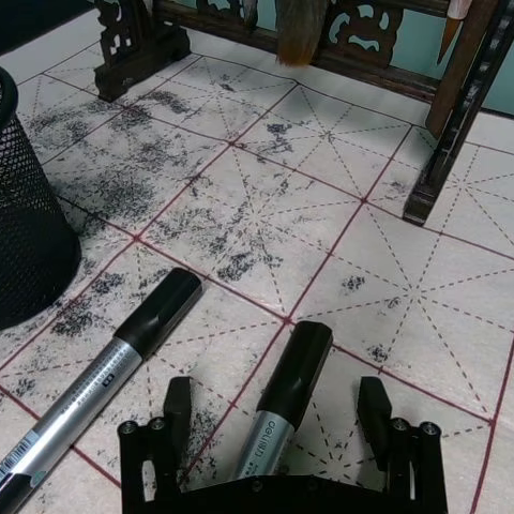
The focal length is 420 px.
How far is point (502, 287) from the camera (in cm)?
22.3
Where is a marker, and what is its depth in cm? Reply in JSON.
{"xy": [26, 466], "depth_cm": 15.8}
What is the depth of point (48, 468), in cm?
16.4
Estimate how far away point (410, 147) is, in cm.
30.2
